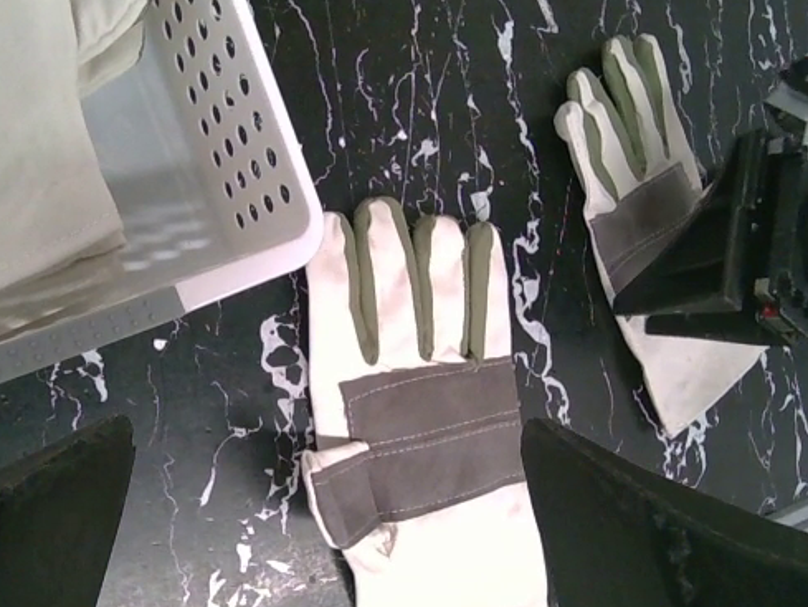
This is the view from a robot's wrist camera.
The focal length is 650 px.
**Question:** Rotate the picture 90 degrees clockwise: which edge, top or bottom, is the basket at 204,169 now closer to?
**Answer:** Top.

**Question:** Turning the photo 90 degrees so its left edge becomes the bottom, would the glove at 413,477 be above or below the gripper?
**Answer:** Above.

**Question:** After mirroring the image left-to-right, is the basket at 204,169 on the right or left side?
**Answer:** Right.

